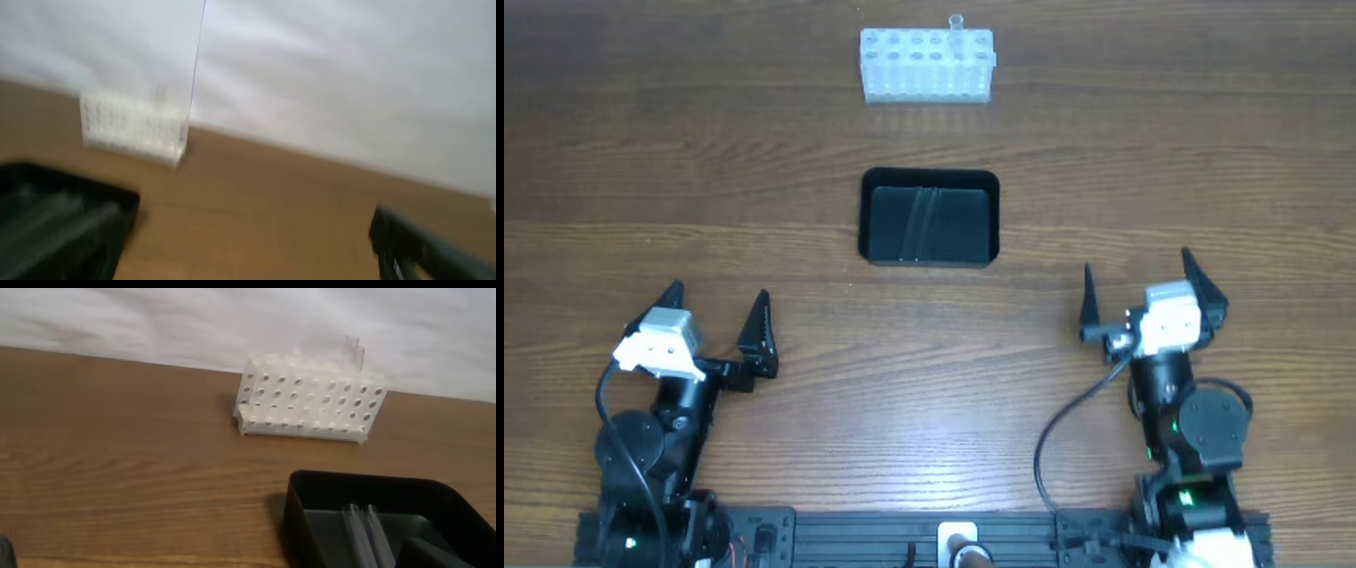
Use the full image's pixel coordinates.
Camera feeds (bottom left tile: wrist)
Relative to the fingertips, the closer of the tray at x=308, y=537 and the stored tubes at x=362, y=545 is the tray.
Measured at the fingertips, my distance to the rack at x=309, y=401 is 430 millimeters.
